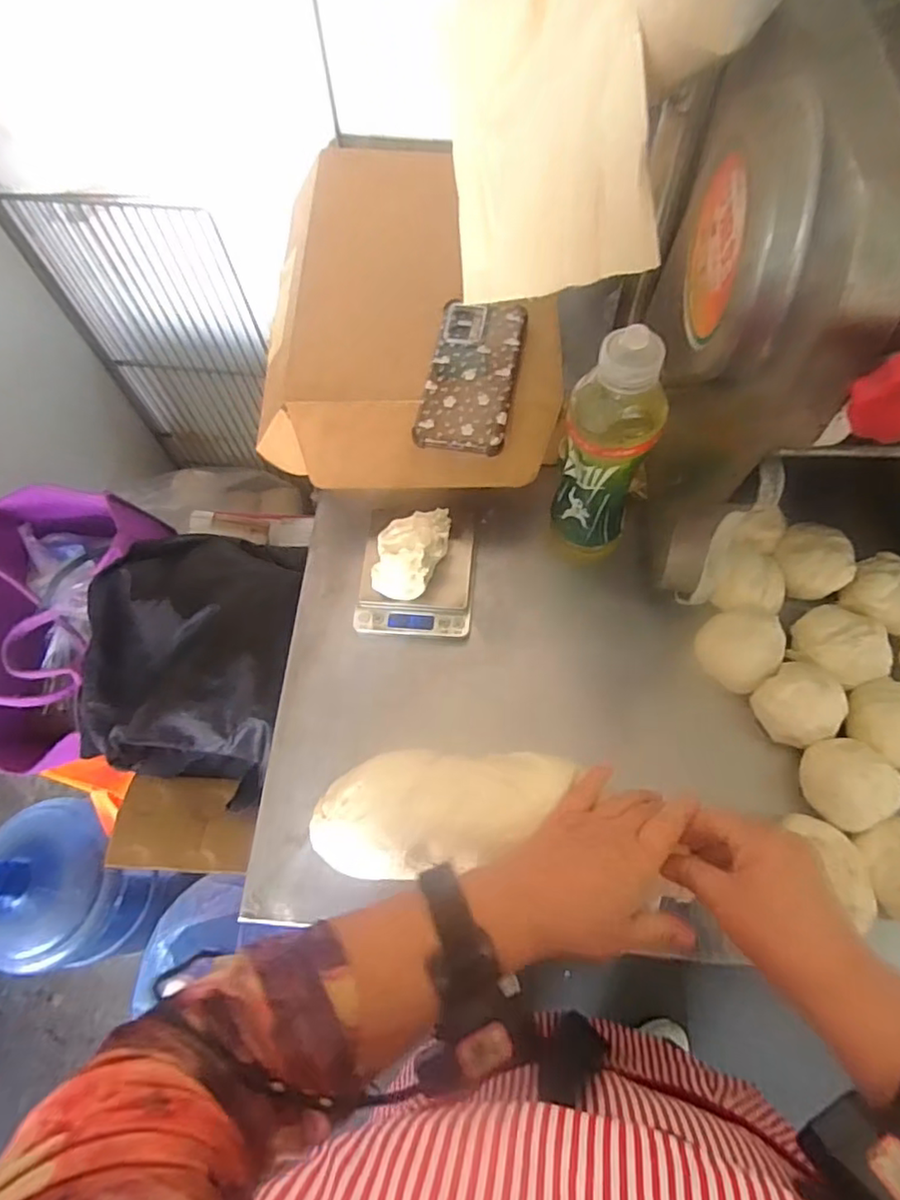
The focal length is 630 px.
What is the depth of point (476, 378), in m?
0.558
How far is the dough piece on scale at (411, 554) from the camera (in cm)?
55.6
